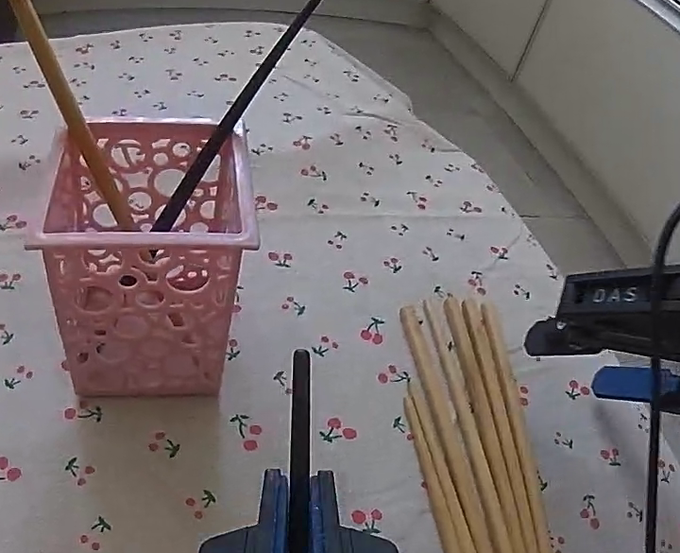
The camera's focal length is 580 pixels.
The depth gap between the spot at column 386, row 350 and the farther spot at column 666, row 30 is 40.4cm.
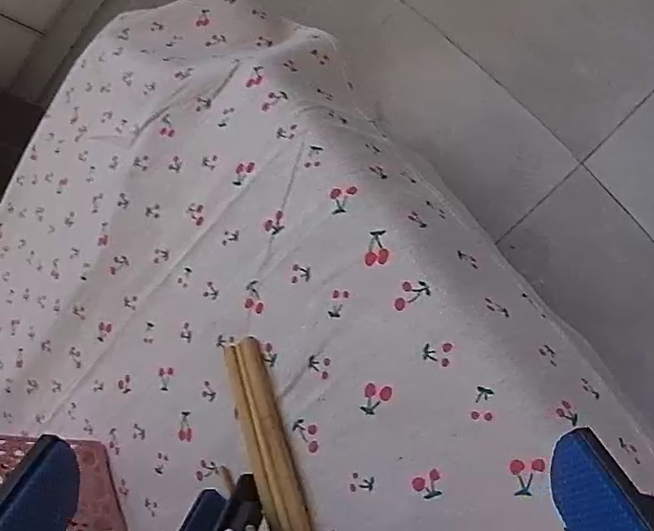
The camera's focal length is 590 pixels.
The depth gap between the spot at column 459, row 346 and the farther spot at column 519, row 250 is 26.5cm.
